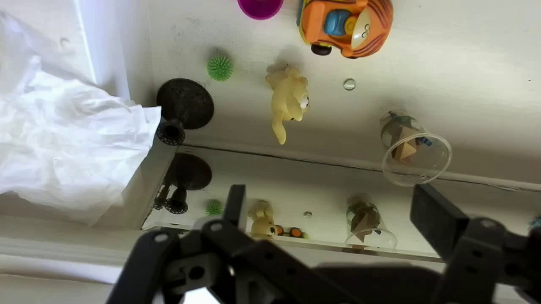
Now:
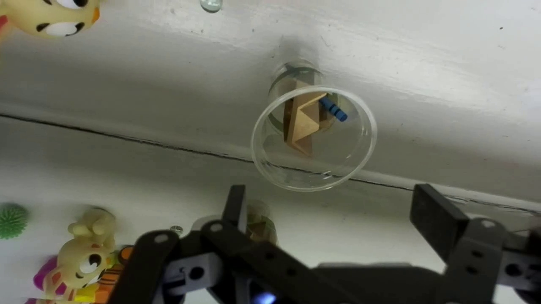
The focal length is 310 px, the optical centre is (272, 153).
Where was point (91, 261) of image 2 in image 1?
[271, 231]
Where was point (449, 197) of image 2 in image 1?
[503, 187]
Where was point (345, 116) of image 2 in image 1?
[430, 143]
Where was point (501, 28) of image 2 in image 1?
[529, 80]
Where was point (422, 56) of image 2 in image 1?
[477, 100]
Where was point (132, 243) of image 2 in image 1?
[279, 224]
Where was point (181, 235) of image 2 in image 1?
[311, 218]
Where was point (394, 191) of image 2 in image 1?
[462, 184]
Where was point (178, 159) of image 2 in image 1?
[317, 169]
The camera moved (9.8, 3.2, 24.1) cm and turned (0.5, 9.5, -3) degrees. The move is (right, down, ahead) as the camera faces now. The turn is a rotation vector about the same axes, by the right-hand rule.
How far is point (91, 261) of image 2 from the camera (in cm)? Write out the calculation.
Same point in image 1: (271, 231)
Lens distortion: small
Without the rotation = (271, 231) rotated by (-0.5, -9.5, 3) degrees = (215, 234)
Shift in x = 215 - 91 = 124 px
Pixels from centre = 215 - 272 = -57 px
Depth = (focal length * move right - pixels from centre * move ahead) / shift = (310 * 9.8 - (-57) * 24.1) / 124 = (3038 - (-1373.7)) / 124 = 4411.7 / 124 = 35.6 cm
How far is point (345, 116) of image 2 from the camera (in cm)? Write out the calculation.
Same point in image 1: (430, 143)
Lens distortion: small
Without the rotation = (430, 143) rotated by (-0.5, -9.5, 3) degrees = (370, 153)
Shift in y = 153 - 116 = 37 px
Pixels from centre = 153 - 153 = 0 px
Depth = (focal length * move down - pixels from centre * move ahead) / shift = (310 * 3.2 - 0 * 24.1) / 37 = (992 - 0) / 37 = 992 / 37 = 26.8 cm
